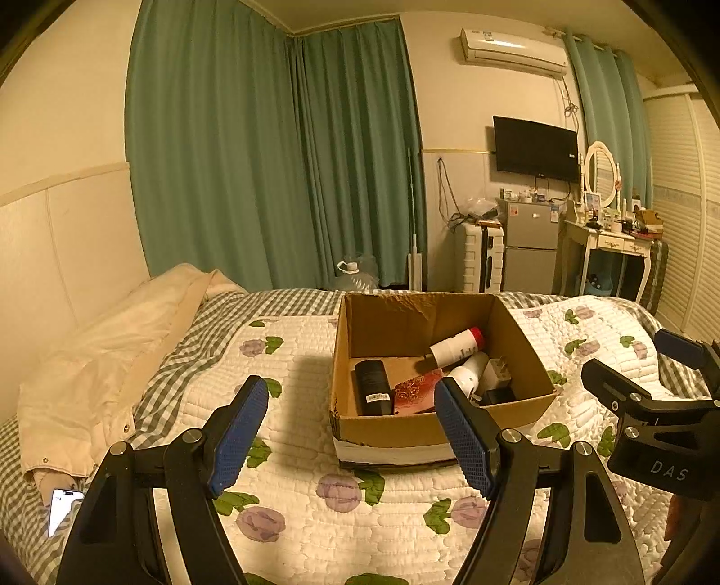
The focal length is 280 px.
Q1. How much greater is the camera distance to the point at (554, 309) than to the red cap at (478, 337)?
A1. 3.4 inches

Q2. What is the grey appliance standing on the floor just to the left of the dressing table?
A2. It is a small refrigerator.

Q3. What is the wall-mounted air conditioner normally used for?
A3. Cooling or heating the room

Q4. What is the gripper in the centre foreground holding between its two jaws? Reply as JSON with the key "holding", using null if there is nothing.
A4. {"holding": null}

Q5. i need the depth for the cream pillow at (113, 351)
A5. 14.6 inches

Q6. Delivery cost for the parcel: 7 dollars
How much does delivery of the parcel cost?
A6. Delivery of the parcel costs 7 dollars.

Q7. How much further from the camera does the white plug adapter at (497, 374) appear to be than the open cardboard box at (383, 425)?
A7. 3.8 inches

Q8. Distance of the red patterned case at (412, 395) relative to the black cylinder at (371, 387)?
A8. 2.1 inches

